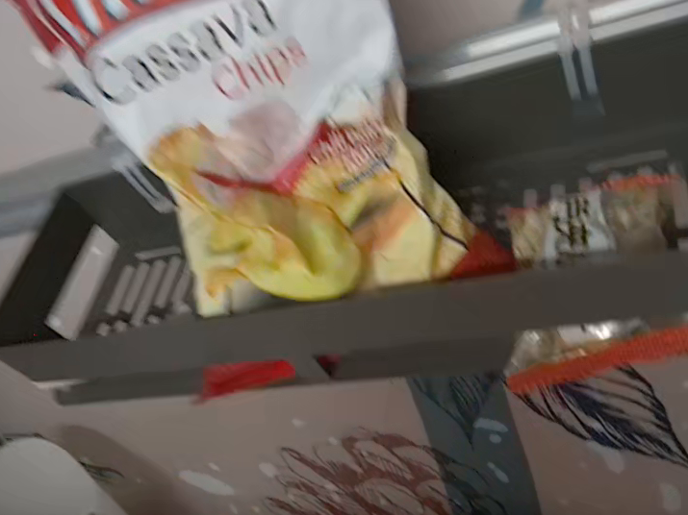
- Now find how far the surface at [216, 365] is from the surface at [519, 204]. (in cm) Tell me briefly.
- As the crow flies, the surface at [519, 204] to the surface at [216, 365] is 17.2cm.
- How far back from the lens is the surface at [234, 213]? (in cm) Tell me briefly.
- From the lens, the surface at [234, 213] is about 29.4cm away.
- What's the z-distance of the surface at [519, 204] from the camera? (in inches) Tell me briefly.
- The surface at [519, 204] has a depth from the camera of 12.8in.
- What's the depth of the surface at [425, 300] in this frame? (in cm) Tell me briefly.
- The surface at [425, 300] has a depth from the camera of 26.9cm.
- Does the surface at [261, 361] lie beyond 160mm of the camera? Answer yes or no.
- Yes
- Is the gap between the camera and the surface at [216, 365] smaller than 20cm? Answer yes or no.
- No
